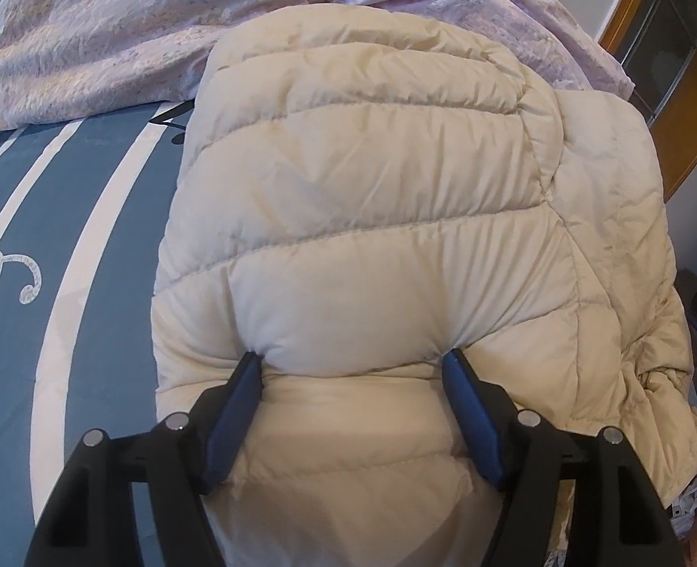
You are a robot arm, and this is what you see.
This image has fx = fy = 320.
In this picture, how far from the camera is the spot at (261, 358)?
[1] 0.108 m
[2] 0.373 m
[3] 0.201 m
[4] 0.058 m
1

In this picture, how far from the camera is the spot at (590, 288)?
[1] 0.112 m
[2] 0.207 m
1

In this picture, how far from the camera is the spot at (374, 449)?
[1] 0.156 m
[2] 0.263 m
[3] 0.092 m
3

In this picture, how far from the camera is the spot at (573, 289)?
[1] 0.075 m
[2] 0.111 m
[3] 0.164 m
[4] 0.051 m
2

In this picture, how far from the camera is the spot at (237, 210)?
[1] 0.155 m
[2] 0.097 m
2

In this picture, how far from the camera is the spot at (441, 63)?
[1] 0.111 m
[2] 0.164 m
1

